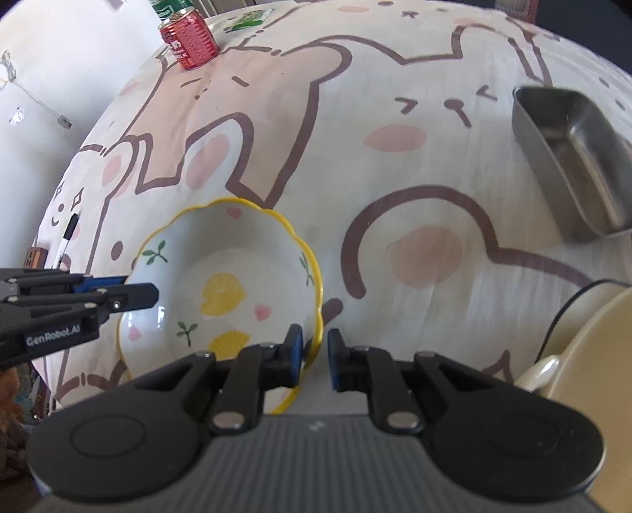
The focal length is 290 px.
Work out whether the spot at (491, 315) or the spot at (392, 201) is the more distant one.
The spot at (392, 201).
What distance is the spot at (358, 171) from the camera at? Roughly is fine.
Around 21 cm.
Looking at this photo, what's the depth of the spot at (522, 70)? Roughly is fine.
Around 21 cm.
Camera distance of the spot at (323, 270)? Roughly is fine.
Around 19 cm.
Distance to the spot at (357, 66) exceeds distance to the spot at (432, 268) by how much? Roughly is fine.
Around 8 cm.
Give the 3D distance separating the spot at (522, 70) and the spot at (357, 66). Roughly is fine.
Around 20 cm.
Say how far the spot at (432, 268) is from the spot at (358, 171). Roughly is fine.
Around 9 cm.
